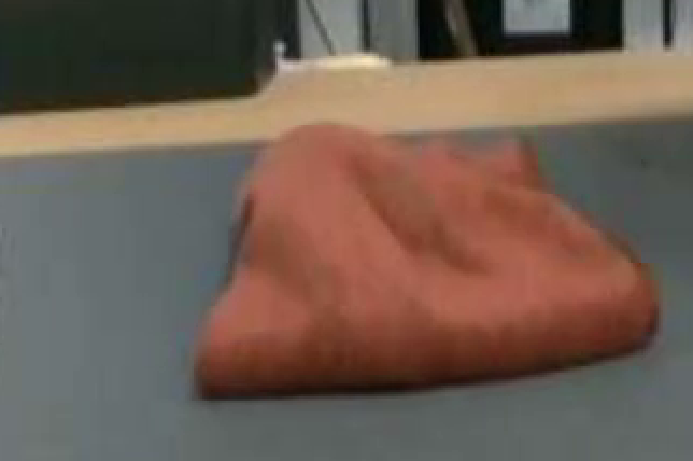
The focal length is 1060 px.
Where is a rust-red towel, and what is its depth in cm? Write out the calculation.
Position in the image: (399, 261)
Endpoints: (235, 263), (612, 243)
Apparent span = sqrt((612 - 235)^2 + (263 - 243)^2) = 378 px
Real span: about 12.3 cm
Depth = focal length * real span / apparent span = 1060 * 12.3 / 378 = 34.5 cm
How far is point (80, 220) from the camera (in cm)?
51.6
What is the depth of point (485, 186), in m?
0.374
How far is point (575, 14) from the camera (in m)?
2.791
